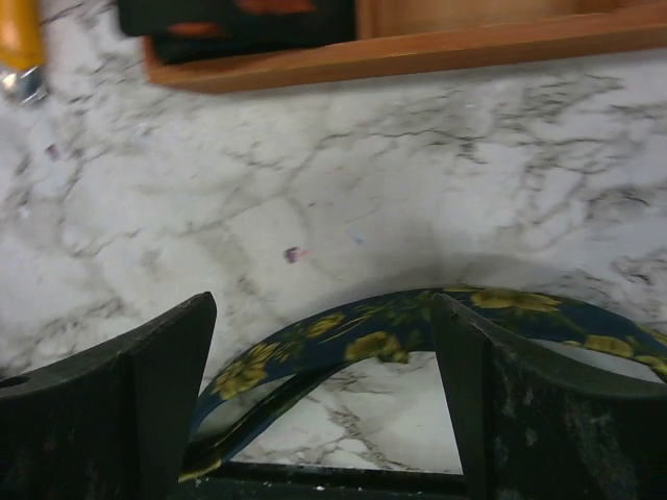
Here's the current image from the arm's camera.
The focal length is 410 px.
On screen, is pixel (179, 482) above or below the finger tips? In the image, pixel (179, 482) is below the finger tips.
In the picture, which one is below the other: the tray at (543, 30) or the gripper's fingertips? In the picture, the gripper's fingertips are below the tray at (543, 30).
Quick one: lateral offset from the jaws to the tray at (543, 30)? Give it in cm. For the tray: 7.3 centimetres to the right.
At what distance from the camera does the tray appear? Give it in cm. It's about 13.1 centimetres away.
